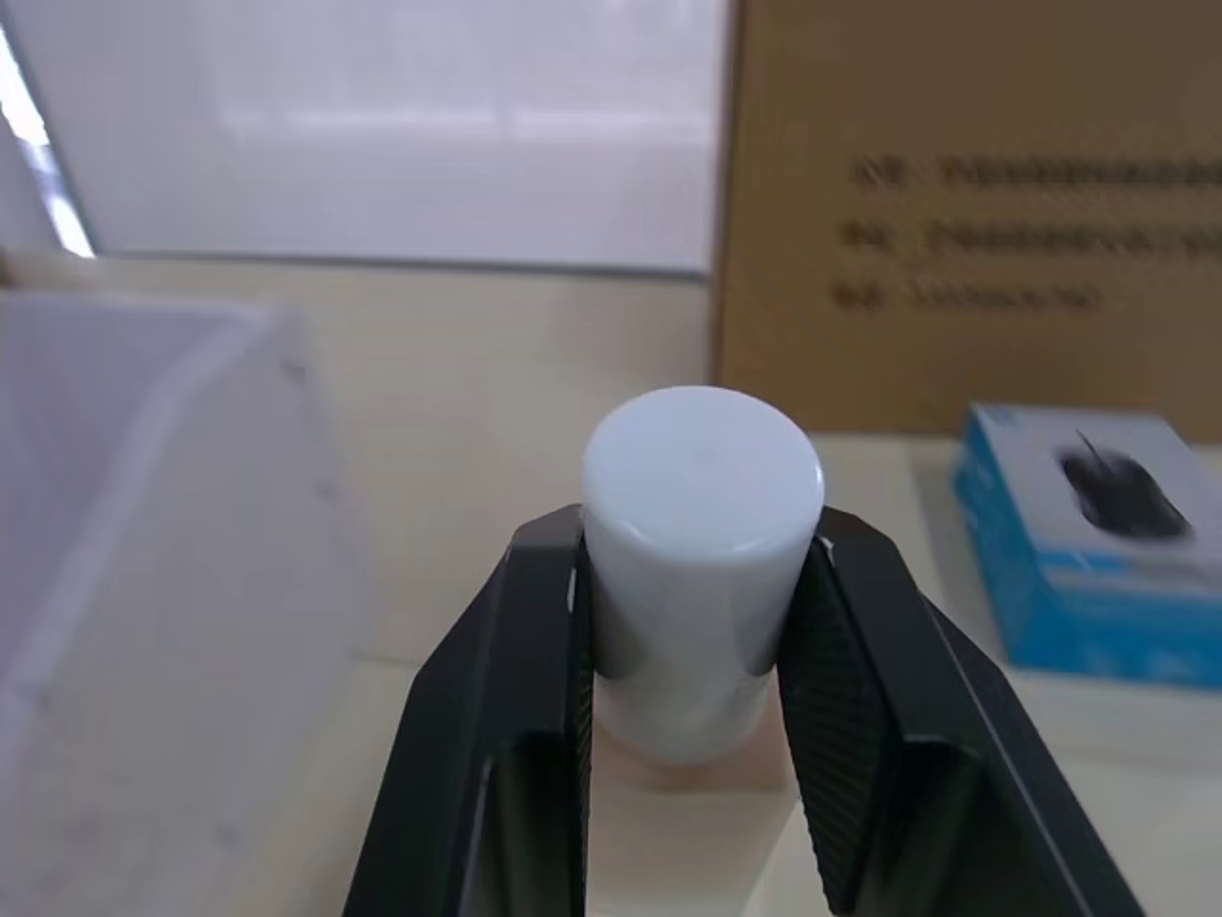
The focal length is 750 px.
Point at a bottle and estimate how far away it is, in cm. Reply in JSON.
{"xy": [701, 556], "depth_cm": 6.9}
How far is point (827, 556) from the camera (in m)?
0.077
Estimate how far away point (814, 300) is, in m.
0.362
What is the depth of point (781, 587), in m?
0.076
